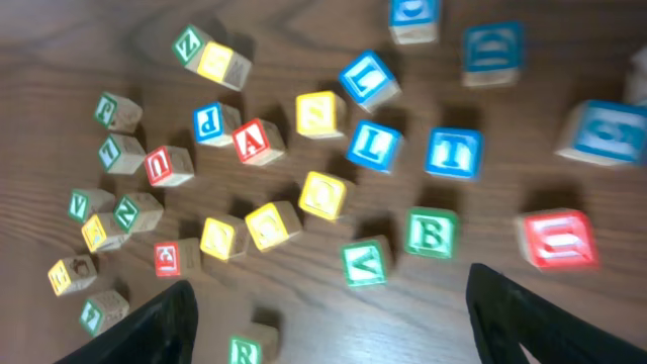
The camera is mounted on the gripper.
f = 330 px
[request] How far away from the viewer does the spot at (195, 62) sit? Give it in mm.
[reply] 300 mm.
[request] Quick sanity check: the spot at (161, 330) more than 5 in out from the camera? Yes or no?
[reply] no
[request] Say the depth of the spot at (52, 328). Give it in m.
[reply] 0.408 m.
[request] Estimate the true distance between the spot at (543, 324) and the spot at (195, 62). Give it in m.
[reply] It's about 0.316 m.
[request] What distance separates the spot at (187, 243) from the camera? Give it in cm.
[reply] The depth is 30.9 cm.
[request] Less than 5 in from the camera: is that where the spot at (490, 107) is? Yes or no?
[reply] no
